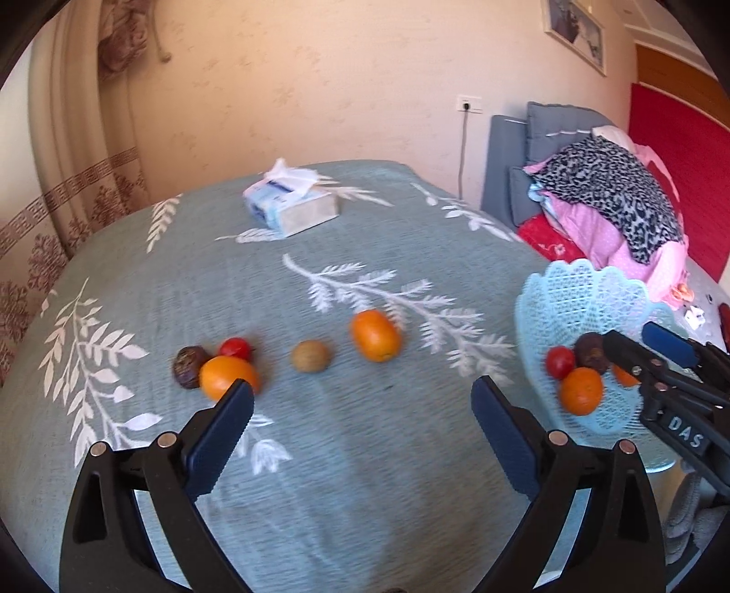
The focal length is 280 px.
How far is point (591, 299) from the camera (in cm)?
22.2
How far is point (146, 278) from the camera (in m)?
0.302
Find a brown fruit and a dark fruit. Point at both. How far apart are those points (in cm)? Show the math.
Brown fruit: at (310, 357), depth ≈ 20.3 cm
Dark fruit: at (188, 361), depth ≈ 19.1 cm
Offset across the image ≈ 10.1 cm
Depth offset = 20.3 − 19.1 = 1.2 cm
Straight-line distance = √(offset across the image² + depth offset²) = √(10.1² + 1.2²) = 10.2 cm
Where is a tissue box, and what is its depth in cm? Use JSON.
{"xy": [285, 210], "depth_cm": 33.9}
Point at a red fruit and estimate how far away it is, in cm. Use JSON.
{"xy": [561, 359], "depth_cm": 18.2}
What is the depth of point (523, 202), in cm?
126.1
